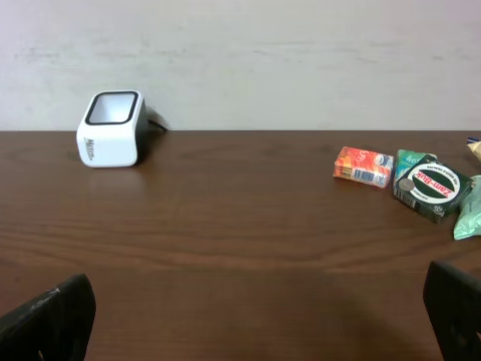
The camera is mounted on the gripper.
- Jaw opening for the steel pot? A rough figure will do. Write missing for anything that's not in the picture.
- missing
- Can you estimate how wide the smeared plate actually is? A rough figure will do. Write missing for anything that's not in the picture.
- missing
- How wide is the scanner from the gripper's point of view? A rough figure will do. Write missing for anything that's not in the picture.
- My estimate is 5 in.
